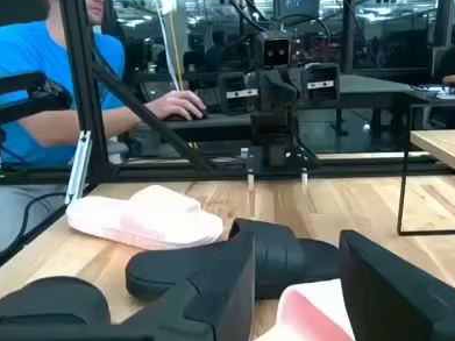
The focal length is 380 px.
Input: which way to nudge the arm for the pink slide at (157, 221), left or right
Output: Left
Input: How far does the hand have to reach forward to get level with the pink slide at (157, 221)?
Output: 341 mm
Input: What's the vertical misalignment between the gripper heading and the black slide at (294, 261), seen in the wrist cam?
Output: Down: 159 mm
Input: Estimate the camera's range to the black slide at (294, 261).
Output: 392 mm
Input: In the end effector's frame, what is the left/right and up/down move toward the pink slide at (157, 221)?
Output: Left: 154 mm and down: 163 mm
